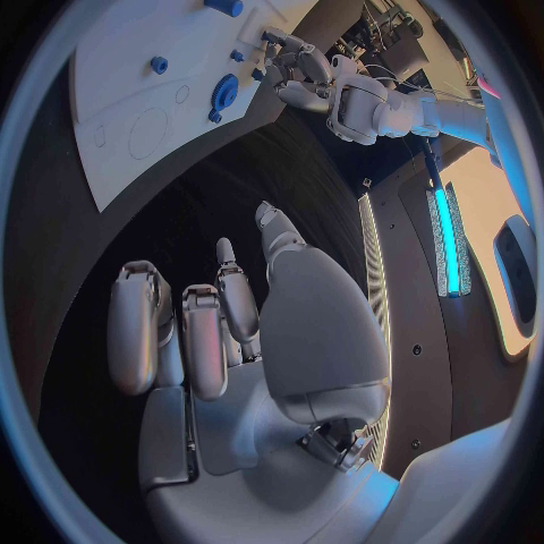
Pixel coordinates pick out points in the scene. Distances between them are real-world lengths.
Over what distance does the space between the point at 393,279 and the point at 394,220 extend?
28.50 inches

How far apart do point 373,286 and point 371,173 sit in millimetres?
1835

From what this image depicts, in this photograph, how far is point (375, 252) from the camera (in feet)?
5.28

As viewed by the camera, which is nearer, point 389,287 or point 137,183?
point 137,183

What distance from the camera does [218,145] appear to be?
37.1 centimetres

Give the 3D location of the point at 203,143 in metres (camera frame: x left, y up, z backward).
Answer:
(0.153, 0.244, -0.296)

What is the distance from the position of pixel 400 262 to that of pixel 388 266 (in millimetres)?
155

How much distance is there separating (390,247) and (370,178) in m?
1.45

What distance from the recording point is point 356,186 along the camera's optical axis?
2.47 metres

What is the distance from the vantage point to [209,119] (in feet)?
0.76

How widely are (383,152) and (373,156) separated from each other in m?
0.19

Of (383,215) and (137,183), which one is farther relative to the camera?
(383,215)

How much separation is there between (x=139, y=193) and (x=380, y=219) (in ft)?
8.05

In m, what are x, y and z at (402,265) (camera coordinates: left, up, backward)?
(-1.363, 0.049, -1.188)

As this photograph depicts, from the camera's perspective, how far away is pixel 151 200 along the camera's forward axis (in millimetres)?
242

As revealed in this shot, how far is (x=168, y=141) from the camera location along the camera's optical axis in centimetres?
17.7

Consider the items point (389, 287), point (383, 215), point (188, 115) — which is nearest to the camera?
point (188, 115)

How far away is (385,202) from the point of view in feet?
5.86

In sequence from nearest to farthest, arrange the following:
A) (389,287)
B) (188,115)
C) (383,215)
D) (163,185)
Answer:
1. (188,115)
2. (163,185)
3. (389,287)
4. (383,215)

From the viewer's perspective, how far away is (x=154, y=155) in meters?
0.17

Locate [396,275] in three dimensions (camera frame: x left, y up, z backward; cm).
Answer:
(-129.5, -3.4, -122.5)

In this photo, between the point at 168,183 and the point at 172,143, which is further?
the point at 168,183

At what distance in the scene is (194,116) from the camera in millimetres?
189
